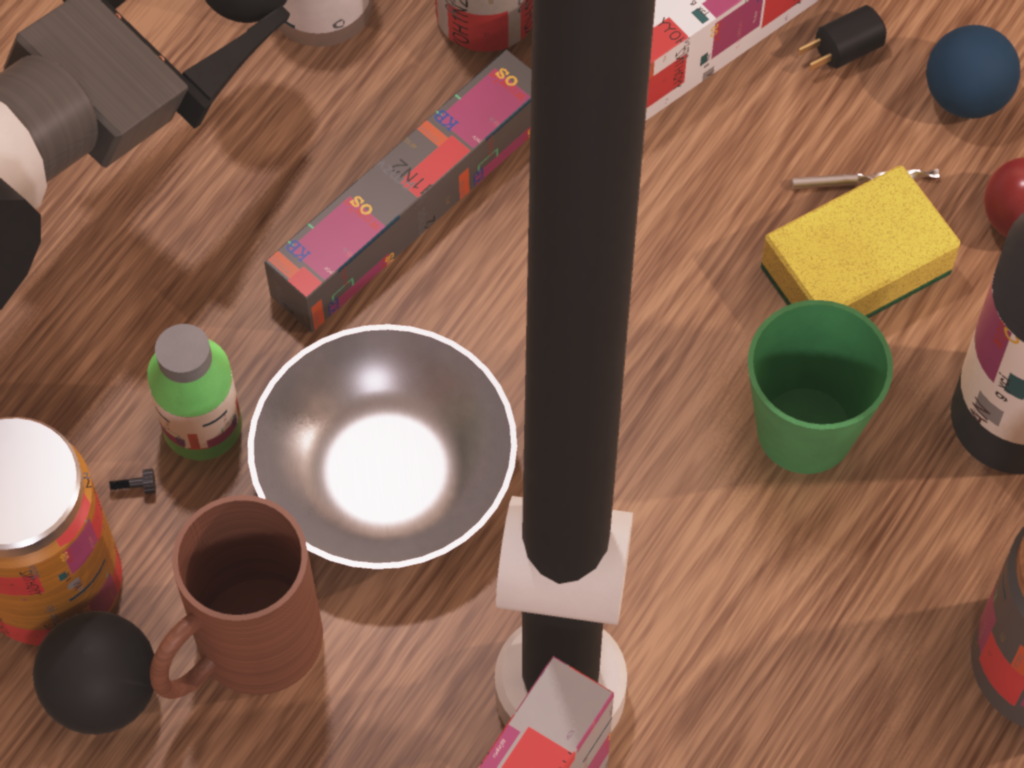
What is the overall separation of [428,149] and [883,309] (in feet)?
0.939

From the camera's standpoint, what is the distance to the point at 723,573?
1.468 meters

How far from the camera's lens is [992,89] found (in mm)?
1558

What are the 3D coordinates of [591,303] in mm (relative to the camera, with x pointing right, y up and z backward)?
(31, 32, -1019)

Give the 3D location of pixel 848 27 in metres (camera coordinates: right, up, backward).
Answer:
(0.207, 0.220, -1.599)

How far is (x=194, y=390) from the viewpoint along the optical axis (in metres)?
1.433

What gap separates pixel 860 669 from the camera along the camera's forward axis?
144.2cm

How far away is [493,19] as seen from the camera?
5.201 feet

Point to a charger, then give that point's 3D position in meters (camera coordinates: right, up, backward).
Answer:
(848, 38), at (0.207, 0.212, -1.597)

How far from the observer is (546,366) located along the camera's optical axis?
3.506 ft

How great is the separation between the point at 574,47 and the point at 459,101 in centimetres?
68.0

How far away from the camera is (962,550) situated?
1.473 metres

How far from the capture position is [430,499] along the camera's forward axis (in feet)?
4.870

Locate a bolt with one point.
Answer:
(137,482)

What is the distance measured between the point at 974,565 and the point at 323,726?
14.87 inches

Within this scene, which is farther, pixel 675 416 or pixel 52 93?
pixel 675 416

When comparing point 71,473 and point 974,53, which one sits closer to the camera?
point 71,473

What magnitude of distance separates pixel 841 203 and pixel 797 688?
0.293m

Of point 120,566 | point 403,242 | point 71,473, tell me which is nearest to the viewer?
point 71,473
